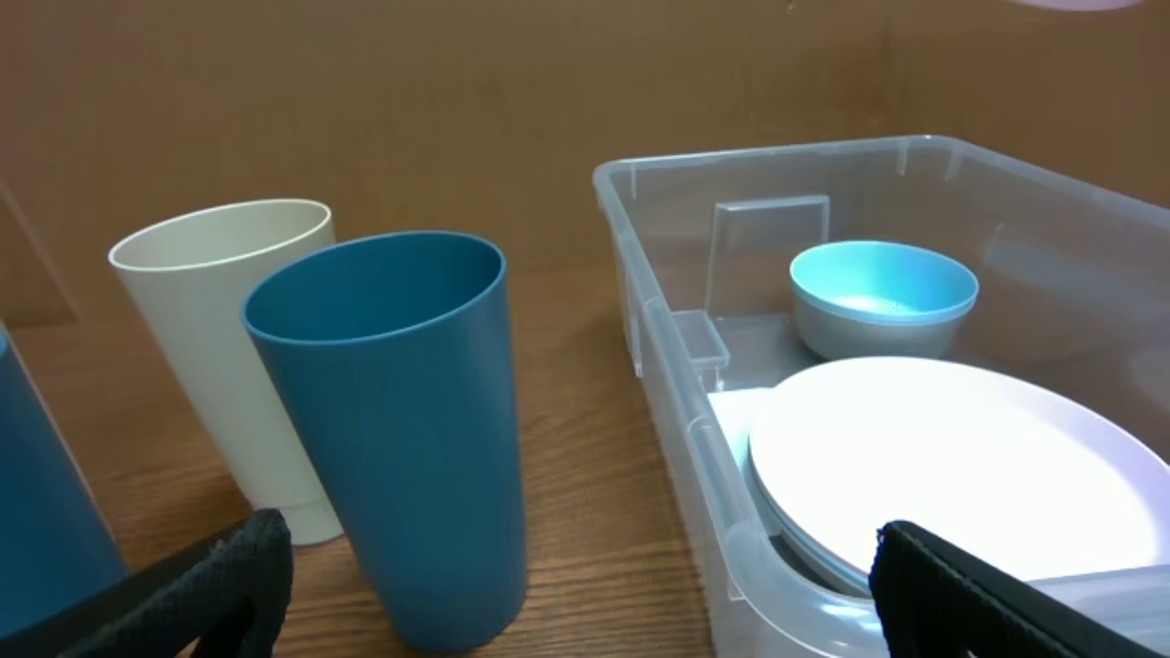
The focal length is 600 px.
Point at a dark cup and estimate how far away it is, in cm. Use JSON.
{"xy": [408, 359], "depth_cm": 17.5}
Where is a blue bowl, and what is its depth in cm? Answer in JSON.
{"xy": [887, 293], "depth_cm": 43.6}
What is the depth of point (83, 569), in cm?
20.9
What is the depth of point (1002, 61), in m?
0.583
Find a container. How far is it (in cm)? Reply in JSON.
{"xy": [717, 212], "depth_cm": 45.7}
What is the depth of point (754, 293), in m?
0.490
